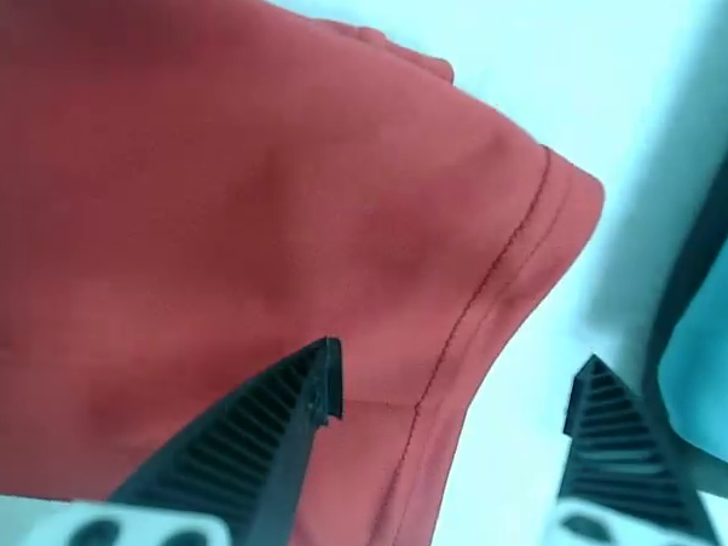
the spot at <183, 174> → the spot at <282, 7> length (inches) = 2.1
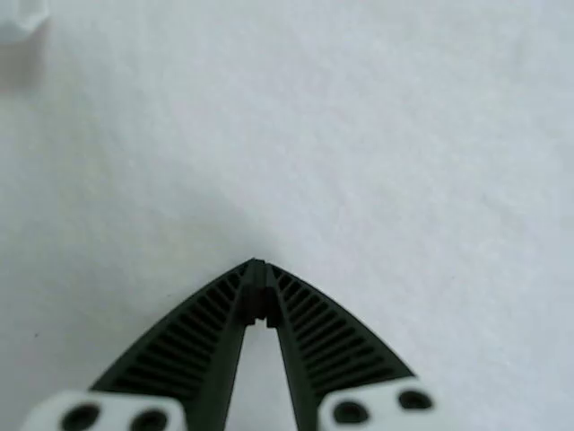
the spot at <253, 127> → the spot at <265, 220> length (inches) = 1.1
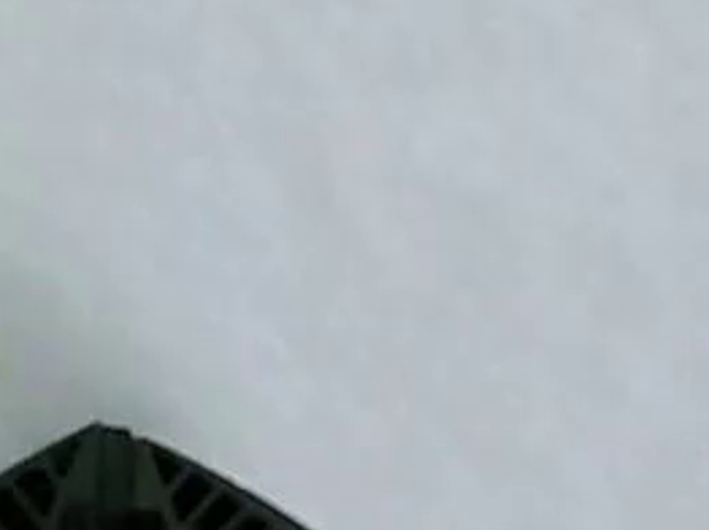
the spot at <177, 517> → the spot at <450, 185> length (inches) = 1.6
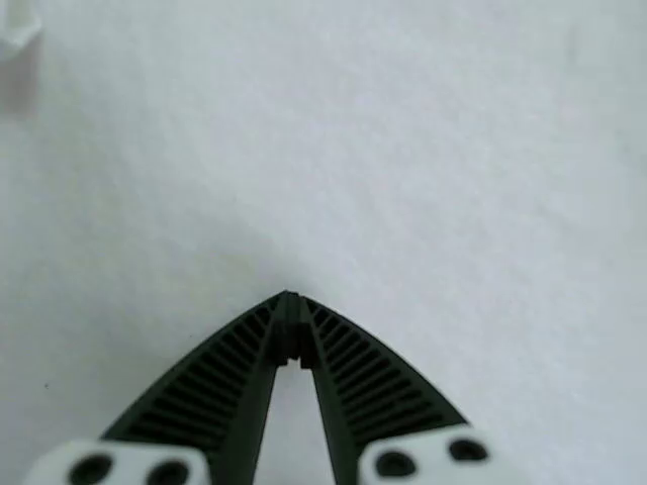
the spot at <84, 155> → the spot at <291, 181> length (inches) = 2.2
